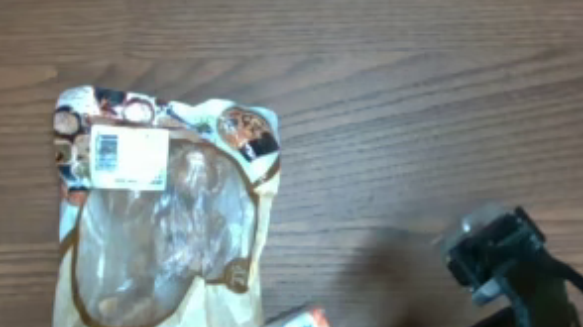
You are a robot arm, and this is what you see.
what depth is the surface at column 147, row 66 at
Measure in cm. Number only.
44.8
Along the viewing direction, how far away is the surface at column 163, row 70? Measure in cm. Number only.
45.0
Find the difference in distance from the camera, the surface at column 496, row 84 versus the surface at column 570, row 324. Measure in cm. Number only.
16.5
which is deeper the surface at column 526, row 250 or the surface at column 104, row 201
surface at column 104, row 201
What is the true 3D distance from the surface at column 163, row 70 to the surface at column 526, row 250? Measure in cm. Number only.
26.8
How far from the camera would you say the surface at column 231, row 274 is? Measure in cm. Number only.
42.2
